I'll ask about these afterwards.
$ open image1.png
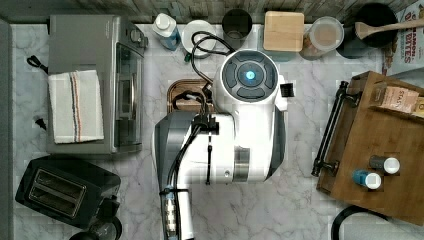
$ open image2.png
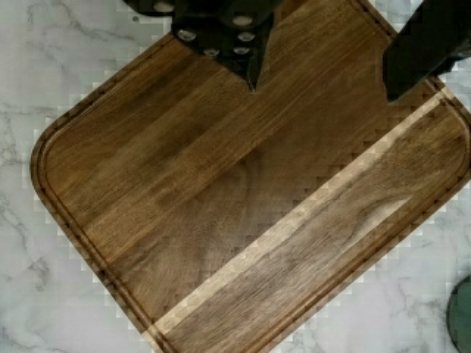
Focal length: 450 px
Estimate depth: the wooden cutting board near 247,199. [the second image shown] The depth is 0.46 meters.
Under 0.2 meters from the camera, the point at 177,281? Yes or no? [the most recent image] no
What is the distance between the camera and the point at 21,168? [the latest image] Maybe 0.48 meters.
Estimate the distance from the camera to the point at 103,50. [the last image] It's about 0.49 meters away.
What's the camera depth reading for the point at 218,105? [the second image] 0.47 meters, roughly.
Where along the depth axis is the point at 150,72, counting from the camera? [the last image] 0.48 meters, roughly.
